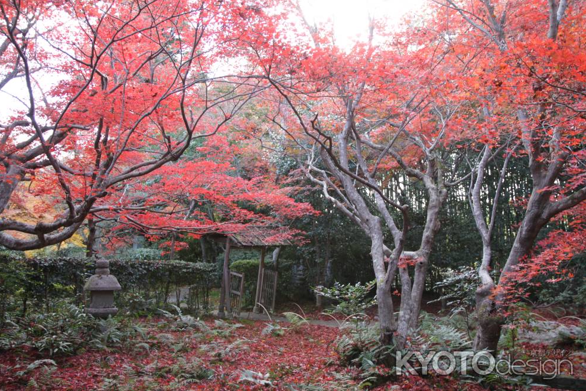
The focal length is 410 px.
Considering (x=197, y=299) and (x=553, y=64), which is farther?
(x=197, y=299)

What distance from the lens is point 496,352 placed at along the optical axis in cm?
531

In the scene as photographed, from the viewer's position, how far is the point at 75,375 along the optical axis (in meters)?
4.91

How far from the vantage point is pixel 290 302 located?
13.4m

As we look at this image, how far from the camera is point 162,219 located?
839cm

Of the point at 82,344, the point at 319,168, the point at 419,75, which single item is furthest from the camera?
the point at 319,168

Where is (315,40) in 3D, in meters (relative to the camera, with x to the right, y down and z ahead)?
(0.43, -2.92, 7.65)

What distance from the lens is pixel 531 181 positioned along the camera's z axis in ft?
35.6

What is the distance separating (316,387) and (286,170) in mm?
8999

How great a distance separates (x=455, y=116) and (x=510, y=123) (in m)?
2.60

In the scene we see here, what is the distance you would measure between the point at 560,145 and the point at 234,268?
10.6 metres

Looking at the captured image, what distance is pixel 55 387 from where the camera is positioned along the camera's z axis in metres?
4.40

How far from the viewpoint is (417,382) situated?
196 inches

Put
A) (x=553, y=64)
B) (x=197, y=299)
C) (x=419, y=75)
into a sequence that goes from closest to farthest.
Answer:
1. (x=553, y=64)
2. (x=419, y=75)
3. (x=197, y=299)

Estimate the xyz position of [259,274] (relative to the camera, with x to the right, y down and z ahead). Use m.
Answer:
(-0.97, 2.27, 11.63)

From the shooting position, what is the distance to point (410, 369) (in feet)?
17.1

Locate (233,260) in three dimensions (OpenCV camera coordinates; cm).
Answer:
(-222, 242, 1522)

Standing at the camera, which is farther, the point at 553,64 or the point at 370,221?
the point at 370,221

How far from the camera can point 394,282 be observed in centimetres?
1342

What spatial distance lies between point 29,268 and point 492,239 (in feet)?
36.3

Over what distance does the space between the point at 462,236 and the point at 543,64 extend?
8.15 m

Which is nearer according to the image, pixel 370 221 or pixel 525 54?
pixel 525 54

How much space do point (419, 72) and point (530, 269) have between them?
383 centimetres
